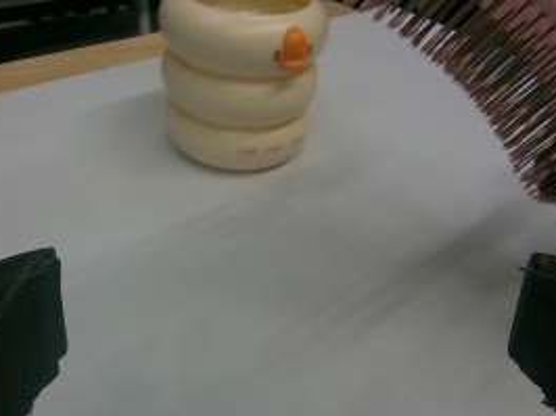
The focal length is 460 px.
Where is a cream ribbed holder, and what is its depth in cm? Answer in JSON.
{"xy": [245, 44], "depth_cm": 24.3}
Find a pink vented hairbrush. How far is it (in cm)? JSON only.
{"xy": [538, 57], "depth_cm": 13.0}
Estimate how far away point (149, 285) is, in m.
0.235
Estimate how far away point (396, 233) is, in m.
0.279
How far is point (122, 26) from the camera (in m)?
1.985
